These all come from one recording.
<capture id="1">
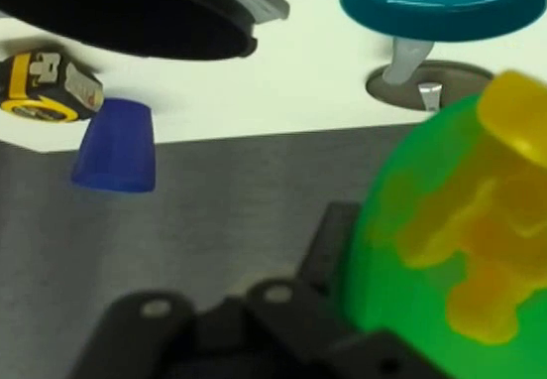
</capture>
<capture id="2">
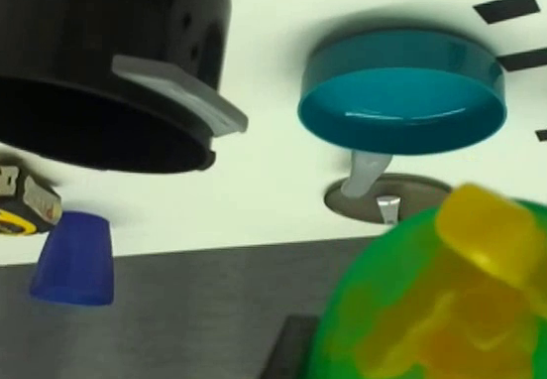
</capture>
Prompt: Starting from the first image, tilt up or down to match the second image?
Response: Up

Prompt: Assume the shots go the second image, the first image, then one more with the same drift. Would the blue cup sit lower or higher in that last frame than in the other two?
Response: Higher

